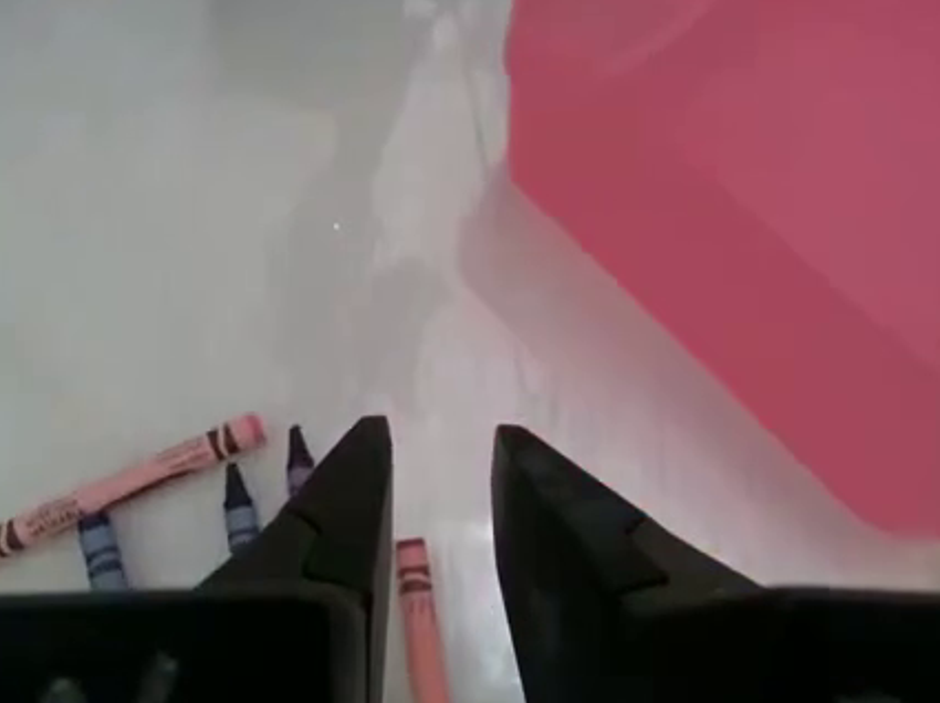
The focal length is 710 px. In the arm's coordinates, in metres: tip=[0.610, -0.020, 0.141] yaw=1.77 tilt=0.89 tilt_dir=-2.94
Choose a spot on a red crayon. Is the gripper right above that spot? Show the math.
Red crayon: pixel (416, 624)
Where the gripper would land: (412, 577)
Error right in the image: about 0.002 m
Error up in the image: about -0.012 m
Image right, in the arm's axes = (cos(yaw), sin(yaw)) = (cos(1.77), sin(1.77)) = (-0.198, 0.980)
Image up, in the arm's axes = (-sin(yaw), cos(yaw)) = (-0.980, -0.198)
Move = error right * image right + error up * image up = 0.002 * (-0.198, 0.980) + (-0.012) * (-0.980, -0.198) = (0.011, 0.004) m
Target = tip + move = (0.610, -0.020) + (0.011, 0.004) = (0.621, -0.016) m
Length of the move = sqrt(0.011^2 + 0.004^2) = 0.012 m
Lined up (within 0.02 m)? 0.012 < 0.02, so yes
